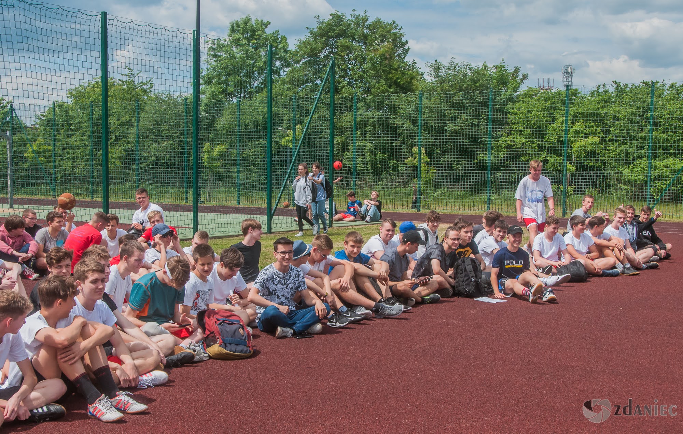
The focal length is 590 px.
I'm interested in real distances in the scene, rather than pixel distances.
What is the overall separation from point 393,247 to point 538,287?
1.80 metres

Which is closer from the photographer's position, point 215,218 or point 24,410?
point 24,410

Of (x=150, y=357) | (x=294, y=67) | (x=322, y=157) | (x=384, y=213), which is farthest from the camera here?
(x=294, y=67)

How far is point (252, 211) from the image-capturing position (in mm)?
16188

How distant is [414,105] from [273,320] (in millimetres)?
14516

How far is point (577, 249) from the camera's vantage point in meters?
9.13

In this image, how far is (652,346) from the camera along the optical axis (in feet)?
17.4

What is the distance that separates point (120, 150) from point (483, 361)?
32.8 feet

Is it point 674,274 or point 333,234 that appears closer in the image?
point 674,274

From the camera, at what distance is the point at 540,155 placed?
717 inches

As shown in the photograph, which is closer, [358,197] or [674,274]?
[674,274]

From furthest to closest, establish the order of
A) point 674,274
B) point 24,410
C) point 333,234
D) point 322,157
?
point 322,157 → point 333,234 → point 674,274 → point 24,410

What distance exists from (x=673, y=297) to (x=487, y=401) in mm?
4824

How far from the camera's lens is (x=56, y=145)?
1227 centimetres

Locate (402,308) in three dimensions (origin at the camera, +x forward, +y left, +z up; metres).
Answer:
(6.67, -0.69, -1.03)

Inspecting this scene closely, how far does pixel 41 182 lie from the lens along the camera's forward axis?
11555 mm

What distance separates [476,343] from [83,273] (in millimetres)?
3399

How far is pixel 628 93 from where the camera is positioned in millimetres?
17641

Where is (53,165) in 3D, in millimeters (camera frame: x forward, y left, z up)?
(12039, 5883, 1054)

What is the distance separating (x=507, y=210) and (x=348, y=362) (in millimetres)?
13834

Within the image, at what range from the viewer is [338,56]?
41.3 meters

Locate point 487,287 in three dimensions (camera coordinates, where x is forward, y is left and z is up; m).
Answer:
(7.64, -1.89, -0.91)

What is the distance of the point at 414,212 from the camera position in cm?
1908
